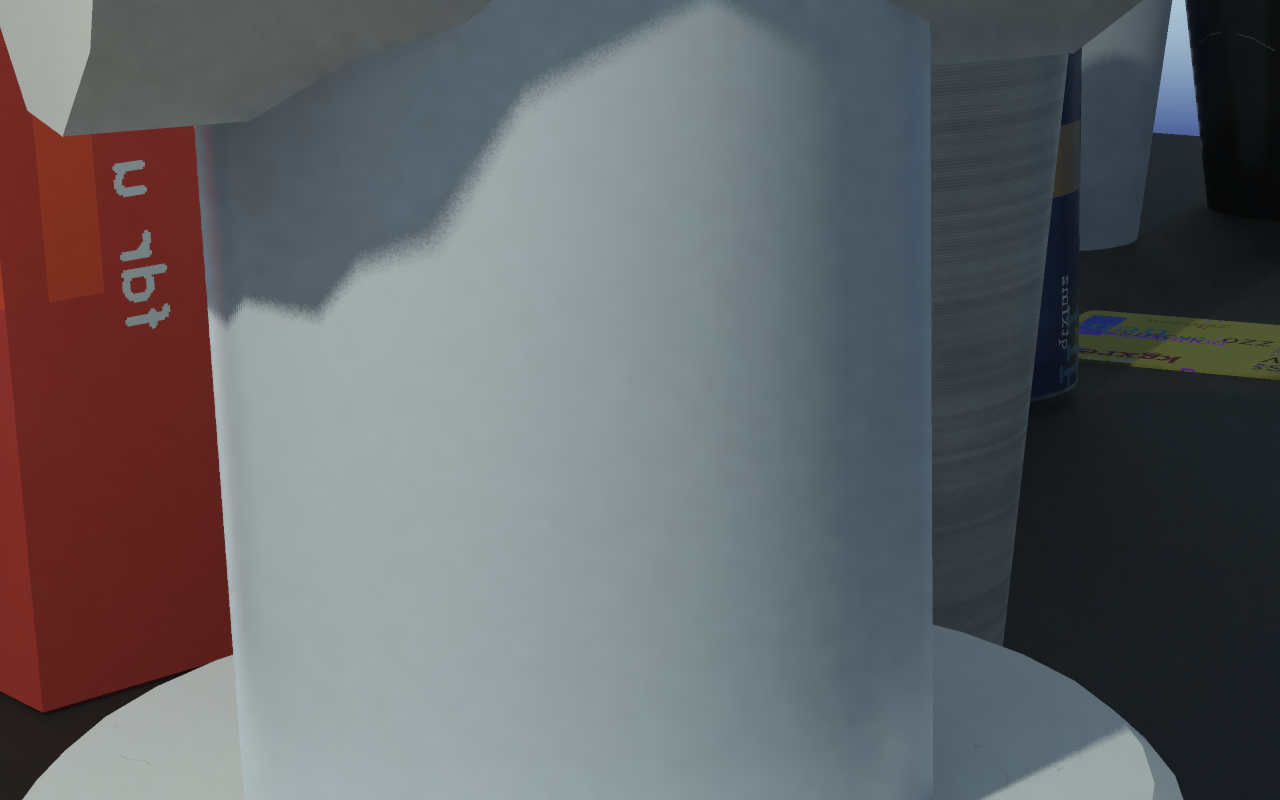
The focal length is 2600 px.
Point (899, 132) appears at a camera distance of 0.273 m.
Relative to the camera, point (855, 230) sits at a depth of 0.266 m.
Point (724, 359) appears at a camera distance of 0.260 m.
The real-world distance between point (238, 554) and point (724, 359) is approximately 0.066 m.
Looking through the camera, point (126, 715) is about 0.332 m away.
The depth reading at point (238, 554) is 0.291 m.
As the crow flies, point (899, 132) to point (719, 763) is 0.069 m.
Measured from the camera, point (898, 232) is 0.275 m away.
